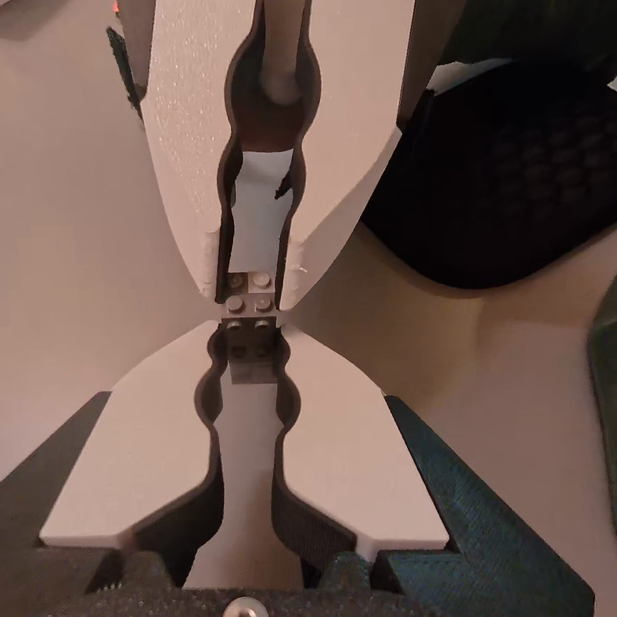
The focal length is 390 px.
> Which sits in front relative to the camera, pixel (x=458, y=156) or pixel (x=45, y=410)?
pixel (x=45, y=410)
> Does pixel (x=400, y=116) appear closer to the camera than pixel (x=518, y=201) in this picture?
Yes
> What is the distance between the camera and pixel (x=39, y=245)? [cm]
22.0
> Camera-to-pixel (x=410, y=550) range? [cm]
6.1
